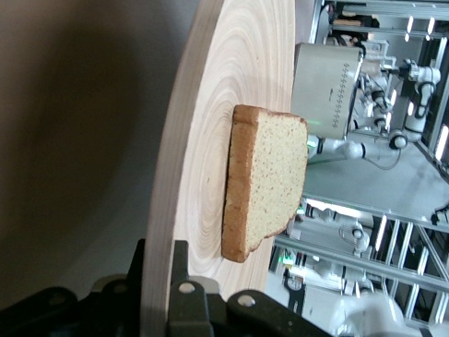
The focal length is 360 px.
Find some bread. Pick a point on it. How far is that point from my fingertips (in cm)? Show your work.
Where the fingertips would meet: at (162, 261), depth ~ 16.4 cm
Bread: at (264, 177), depth ~ 26.9 cm
Forward = object depth - fingertip depth = 26.9 - 16.4 = 10.5 cm
Right of the fingertips ~ 7.0 cm
Down from the fingertips ~ -2.3 cm
Distance = sqrt(forward**2 + right**2 + down**2) = sqrt(10.5**2 + 7.0**2 + (-2.3)**2) = 12.8 cm
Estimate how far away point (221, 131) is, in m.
0.232
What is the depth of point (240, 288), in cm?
28.9
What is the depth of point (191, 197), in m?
0.193
